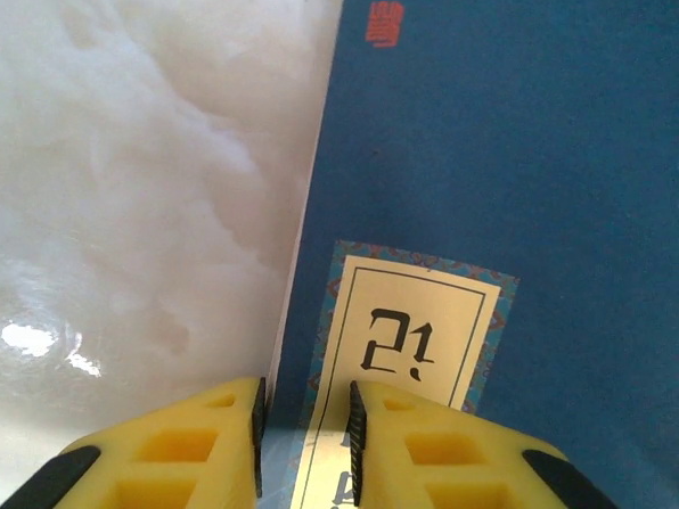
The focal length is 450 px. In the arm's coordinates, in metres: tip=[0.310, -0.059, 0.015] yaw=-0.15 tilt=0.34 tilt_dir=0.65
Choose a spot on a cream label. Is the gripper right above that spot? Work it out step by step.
Cream label: at (416, 328)
Where the gripper would land: (310, 403)
Error right in the image ≈ 0.021 m
Error up in the image ≈ 0.016 m
Image right, in the arm's axes = (cos(yaw), sin(yaw)) = (cos(-0.15), sin(-0.15)) = (0.989, -0.149)
Image up, in the arm's axes = (-sin(yaw), cos(yaw)) = (0.149, 0.989)
Move = error right · image right + error up · image up = 0.021 · (0.989, -0.149) + 0.016 · (0.149, 0.989) = (0.023, 0.013) m
Target = tip + move = (0.310, -0.059) + (0.023, 0.013) = (0.333, -0.046) m
Distance to move = √(0.023² + 0.013²) = 0.026 m
Lined up (within 0.02 m)? 0.026 ≥ 0.02, so no
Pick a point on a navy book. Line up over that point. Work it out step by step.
Navy book: at (497, 133)
Where the gripper would land: (310, 403)
Error right in the image ≈ 0.035 m
Error up in the image ≈ 0.055 m
Image right, in the arm's axes = (cos(yaw), sin(yaw)) = (cos(-0.15), sin(-0.15)) = (0.989, -0.149)
Image up, in the arm's axes = (-sin(yaw), cos(yaw)) = (0.149, 0.989)
Move = error right · image right + error up · image up = 0.035 · (0.989, -0.149) + 0.055 · (0.149, 0.989) = (0.043, 0.049) m
Target = tip + move = (0.310, -0.059) + (0.043, 0.049) = (0.353, -0.010) m
Distance to move = √(0.043² + 0.049²) = 0.065 m
Lined up to begin with (within 0.02 m)? 0.065 ≥ 0.02, so no
